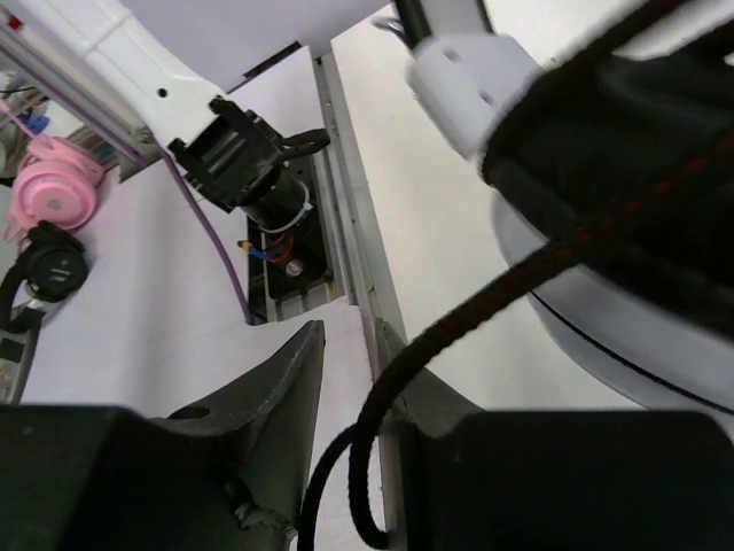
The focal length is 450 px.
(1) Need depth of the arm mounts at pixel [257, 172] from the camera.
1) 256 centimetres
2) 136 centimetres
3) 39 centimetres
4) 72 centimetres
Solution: 3)
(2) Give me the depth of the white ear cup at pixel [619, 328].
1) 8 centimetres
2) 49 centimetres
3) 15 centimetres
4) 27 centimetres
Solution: 1)
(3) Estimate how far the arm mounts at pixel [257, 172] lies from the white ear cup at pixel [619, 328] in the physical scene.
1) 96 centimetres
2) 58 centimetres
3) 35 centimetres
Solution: 3)
